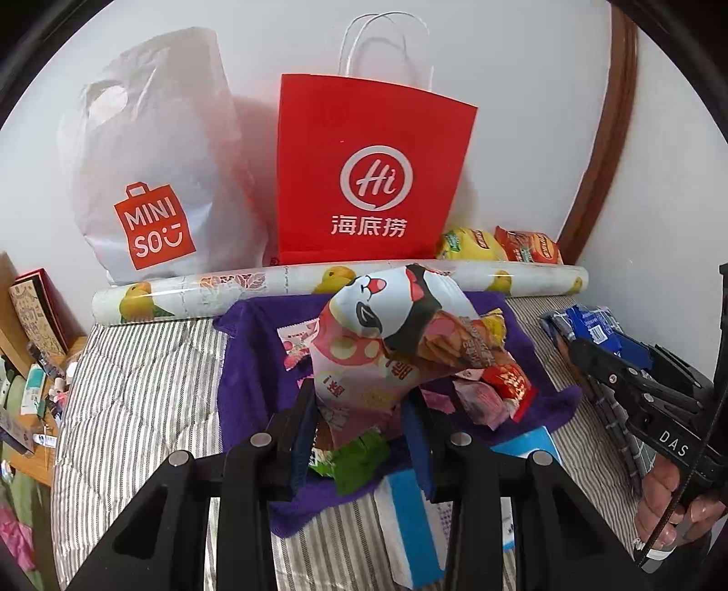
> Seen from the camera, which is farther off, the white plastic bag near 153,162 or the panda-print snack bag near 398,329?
white plastic bag
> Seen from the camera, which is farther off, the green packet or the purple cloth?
purple cloth
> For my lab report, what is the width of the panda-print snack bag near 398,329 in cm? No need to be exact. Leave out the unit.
4
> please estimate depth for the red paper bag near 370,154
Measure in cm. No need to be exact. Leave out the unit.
27
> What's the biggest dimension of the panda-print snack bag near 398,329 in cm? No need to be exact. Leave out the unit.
6
